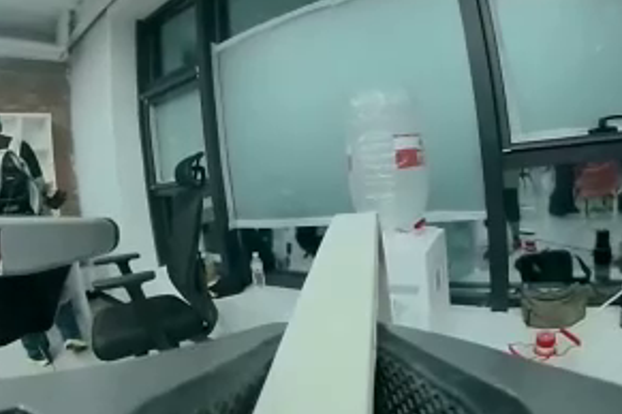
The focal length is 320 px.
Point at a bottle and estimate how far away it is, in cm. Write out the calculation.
Location: (385, 156)
Edges: (382, 91), (392, 230)
Span in the image = sqrt((392 - 382)^2 + (230 - 91)^2) = 139 px
Physical span ≈ 42.0 cm
Distance = focal length * physical span / span in the image = 320 * 42.0 / 139 = 96.7 cm
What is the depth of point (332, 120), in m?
1.691
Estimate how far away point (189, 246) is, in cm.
133.2
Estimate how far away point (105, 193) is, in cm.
242.1
